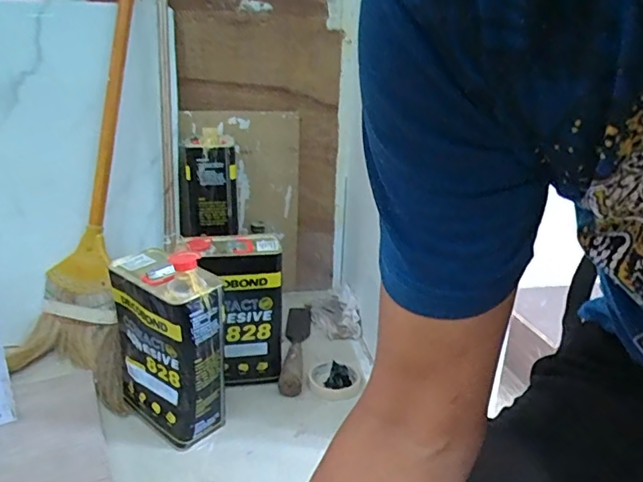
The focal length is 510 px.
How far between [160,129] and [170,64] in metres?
0.117

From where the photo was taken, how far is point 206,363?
70.7 cm

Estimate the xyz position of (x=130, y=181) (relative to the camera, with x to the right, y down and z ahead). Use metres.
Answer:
(-0.348, -0.108, 0.935)

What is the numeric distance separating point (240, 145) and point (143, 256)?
0.352 metres

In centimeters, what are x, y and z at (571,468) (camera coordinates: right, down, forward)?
(19.7, 17.9, 40.2)

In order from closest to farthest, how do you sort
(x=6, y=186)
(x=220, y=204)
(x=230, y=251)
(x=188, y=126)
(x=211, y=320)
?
(x=211, y=320), (x=230, y=251), (x=220, y=204), (x=188, y=126), (x=6, y=186)

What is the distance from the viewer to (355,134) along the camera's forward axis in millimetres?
1072

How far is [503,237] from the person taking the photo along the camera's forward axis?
254 millimetres

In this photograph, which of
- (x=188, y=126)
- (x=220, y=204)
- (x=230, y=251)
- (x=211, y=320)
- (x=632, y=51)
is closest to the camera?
(x=632, y=51)

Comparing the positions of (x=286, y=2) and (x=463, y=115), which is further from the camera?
(x=286, y=2)

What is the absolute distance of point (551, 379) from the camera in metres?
0.448

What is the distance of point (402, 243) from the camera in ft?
0.868

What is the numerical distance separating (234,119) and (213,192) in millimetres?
195

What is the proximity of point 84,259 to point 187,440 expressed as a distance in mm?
402

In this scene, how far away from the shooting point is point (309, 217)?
1.172 m

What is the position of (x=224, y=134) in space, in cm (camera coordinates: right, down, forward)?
(-19.2, -21.1, 101.5)

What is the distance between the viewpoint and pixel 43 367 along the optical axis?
35.51 inches

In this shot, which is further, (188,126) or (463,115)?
(188,126)

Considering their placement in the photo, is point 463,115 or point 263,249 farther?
point 263,249

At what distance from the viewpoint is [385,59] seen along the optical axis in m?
0.226

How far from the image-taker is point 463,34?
0.198 meters

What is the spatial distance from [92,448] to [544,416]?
599mm

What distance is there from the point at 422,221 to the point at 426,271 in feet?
0.088
